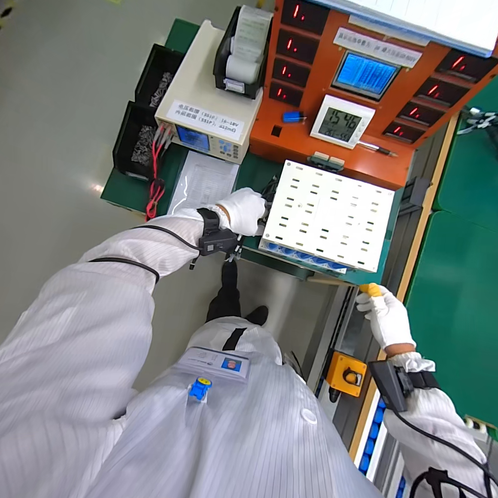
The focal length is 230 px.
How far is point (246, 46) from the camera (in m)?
0.495
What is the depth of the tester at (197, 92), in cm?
56.7
